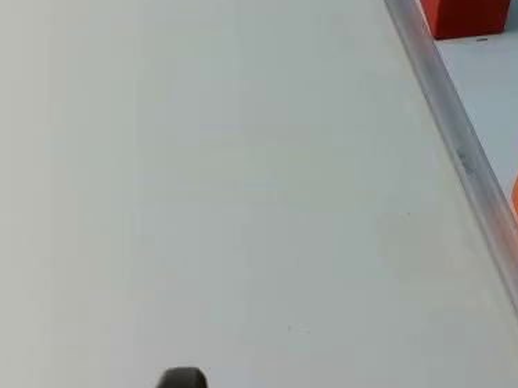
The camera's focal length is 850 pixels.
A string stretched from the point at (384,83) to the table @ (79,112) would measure 20 centimetres.
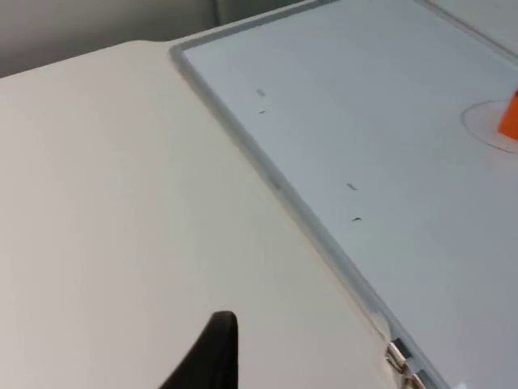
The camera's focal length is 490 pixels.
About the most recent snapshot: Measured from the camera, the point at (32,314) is 43 centimetres away.
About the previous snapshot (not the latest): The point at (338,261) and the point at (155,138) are 14 centimetres apart.
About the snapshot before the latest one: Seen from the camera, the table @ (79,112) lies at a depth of 54 centimetres.
